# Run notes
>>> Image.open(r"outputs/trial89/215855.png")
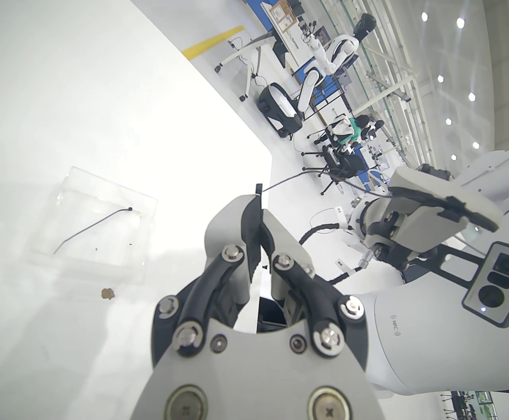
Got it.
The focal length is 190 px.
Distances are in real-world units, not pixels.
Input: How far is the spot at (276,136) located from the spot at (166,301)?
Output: 2.97 m
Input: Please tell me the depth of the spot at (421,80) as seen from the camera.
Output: 4.52 m
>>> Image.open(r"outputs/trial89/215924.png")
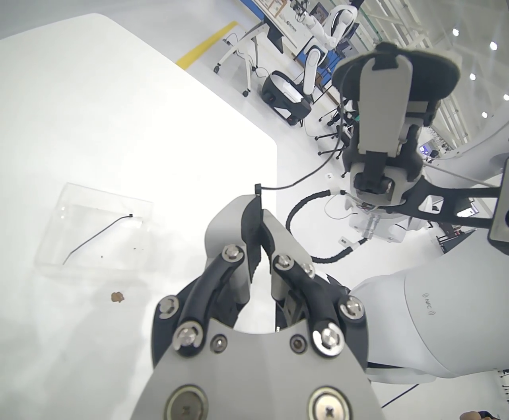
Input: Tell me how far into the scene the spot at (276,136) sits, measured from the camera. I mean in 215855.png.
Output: 2.81 m
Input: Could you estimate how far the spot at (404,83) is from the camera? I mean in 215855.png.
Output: 4.72 m
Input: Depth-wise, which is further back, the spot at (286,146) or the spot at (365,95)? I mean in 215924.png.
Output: the spot at (286,146)
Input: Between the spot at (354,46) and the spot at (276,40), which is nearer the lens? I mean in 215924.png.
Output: the spot at (276,40)
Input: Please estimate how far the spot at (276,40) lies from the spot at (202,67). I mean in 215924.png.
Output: 0.85 m
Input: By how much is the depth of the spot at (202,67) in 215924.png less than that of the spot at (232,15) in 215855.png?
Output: 1.35 m
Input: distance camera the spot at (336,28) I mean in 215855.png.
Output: 4.21 m
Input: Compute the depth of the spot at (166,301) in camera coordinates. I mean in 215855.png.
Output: 0.07 m
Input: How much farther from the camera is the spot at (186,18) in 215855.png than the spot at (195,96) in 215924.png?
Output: 1.61 m
